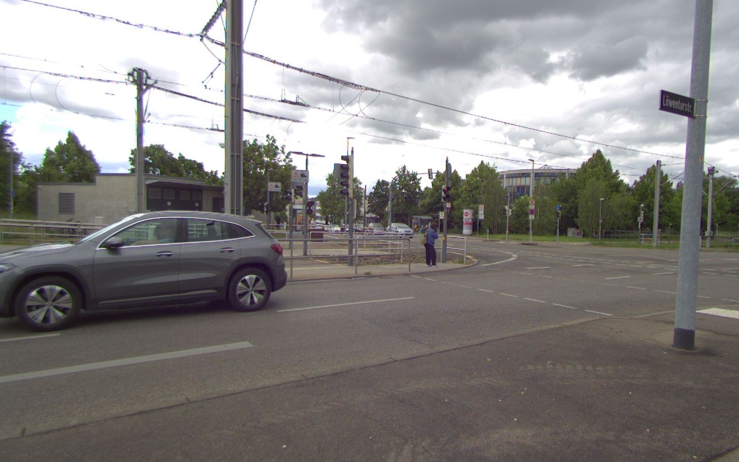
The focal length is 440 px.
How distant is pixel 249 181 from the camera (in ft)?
100

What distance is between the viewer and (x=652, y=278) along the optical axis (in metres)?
12.5

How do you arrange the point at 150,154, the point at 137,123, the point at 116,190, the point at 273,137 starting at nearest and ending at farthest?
the point at 137,123 → the point at 116,190 → the point at 273,137 → the point at 150,154

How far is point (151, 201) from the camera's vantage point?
27423 mm

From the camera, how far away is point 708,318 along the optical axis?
22.8 ft

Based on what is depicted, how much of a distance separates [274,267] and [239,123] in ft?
16.9

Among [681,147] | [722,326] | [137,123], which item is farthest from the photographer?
[137,123]

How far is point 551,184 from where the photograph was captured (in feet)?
221

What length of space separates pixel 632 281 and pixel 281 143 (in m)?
27.1

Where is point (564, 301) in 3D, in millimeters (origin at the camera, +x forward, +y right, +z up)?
(8511, 3794, -1314)

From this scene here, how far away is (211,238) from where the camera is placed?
716 centimetres

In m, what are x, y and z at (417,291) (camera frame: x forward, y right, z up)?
(9.34, 1.03, -1.24)

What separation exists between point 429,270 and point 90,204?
24.5 metres

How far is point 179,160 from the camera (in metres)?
59.4

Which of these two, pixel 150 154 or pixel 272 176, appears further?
pixel 150 154

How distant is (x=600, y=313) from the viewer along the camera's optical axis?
6.80m

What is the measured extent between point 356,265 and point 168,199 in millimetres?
19658

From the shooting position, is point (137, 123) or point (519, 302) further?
point (137, 123)

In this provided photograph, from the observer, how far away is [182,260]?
22.2ft

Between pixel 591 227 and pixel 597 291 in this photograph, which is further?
pixel 591 227

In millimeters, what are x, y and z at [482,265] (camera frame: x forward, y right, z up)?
(15398, 3990, -1158)

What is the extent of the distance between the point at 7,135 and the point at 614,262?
33707 mm

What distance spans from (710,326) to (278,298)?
22.8ft
